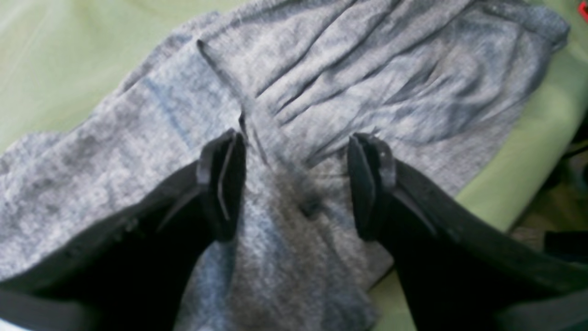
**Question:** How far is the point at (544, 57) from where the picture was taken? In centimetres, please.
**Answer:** 18.8 centimetres from the camera.

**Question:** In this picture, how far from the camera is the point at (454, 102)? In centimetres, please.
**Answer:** The camera is 16.1 centimetres from the point at (454, 102).

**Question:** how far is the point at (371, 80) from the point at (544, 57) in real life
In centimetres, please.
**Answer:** Around 14.7 centimetres.

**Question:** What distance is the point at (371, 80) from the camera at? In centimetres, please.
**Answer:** About 16.1 centimetres.

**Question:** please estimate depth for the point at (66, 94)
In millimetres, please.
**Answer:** 152 millimetres.

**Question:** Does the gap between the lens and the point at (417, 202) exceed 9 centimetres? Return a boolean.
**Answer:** False

